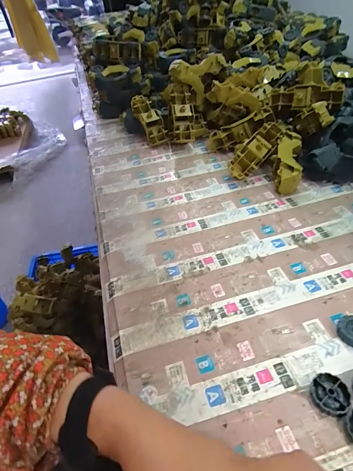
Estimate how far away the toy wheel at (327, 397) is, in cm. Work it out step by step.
Endpoints: (330, 374), (330, 416)
Real size ≈ 4.6 cm
Apparent size = 416 − 374 = 42 px
Focal length ≈ 300 px
Depth = focal length × real size ÷ apparent size = 300 × 4.6 ÷ 42 = 32.9 cm
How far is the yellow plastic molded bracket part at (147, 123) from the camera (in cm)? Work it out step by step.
Endpoints: (136, 95), (163, 143)
Real size ≈ 16.4 cm
Apparent size = √((163 − 136)² + (143 − 95)²) = 55 px
Depth = focal length × real size ÷ apparent size = 300 × 16.4 ÷ 55 = 89.5 cm
